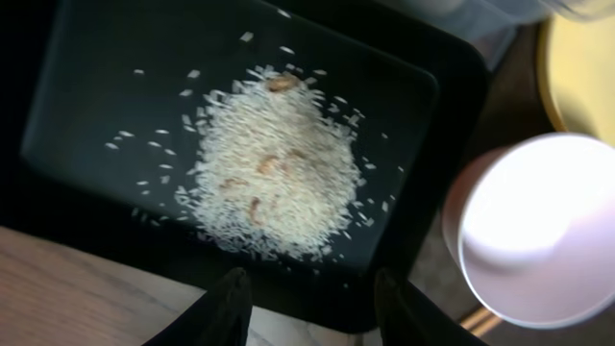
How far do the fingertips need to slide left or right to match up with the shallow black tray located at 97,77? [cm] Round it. 14 left
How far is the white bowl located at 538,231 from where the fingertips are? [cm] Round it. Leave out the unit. 22
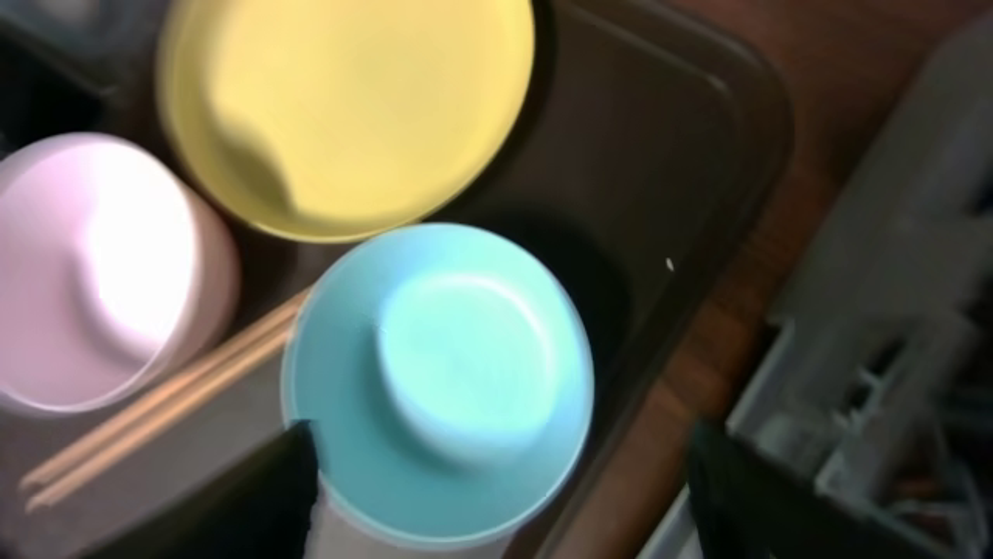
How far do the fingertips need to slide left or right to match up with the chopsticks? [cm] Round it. 17 left
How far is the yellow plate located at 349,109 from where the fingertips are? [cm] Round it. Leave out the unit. 21
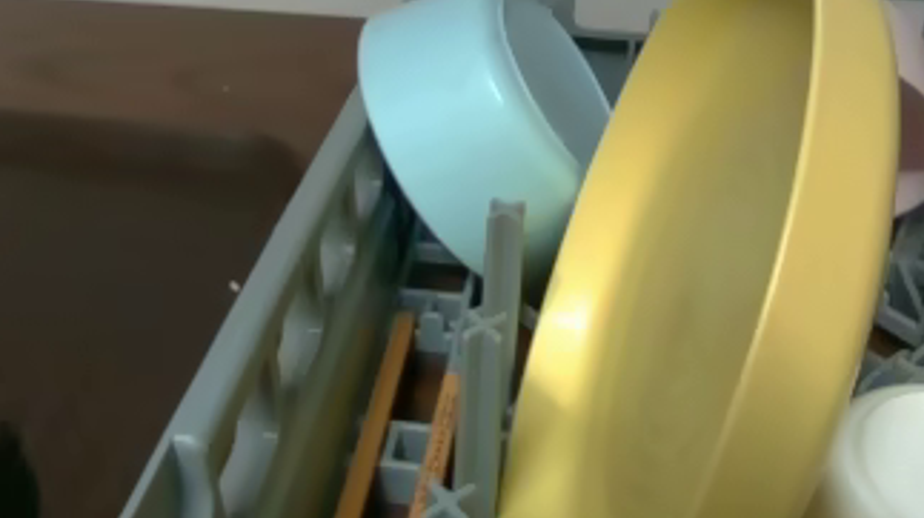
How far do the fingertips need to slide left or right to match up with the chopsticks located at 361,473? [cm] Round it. 3 left
